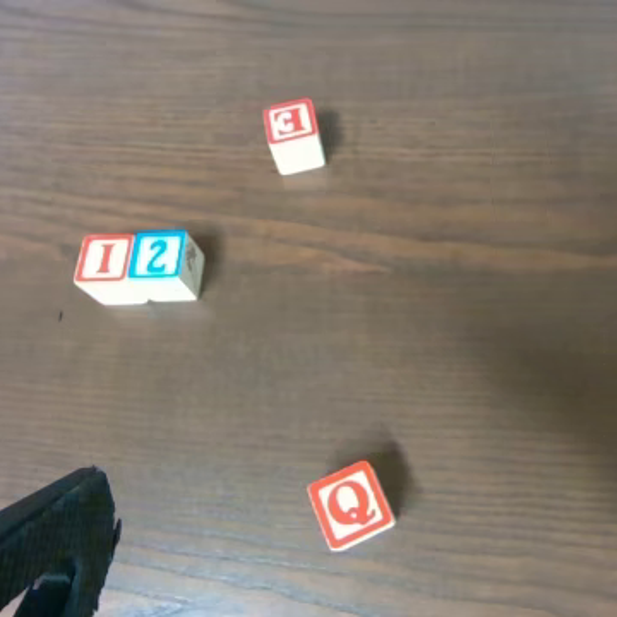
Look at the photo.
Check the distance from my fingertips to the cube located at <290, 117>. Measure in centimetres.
28.5 centimetres.
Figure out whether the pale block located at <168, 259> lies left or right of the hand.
Left.
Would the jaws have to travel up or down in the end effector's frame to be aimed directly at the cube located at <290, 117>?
Up.
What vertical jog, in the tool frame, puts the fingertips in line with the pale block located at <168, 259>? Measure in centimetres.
Down by 3.1 centimetres.
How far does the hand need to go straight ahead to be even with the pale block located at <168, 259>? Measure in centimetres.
21.2 centimetres.
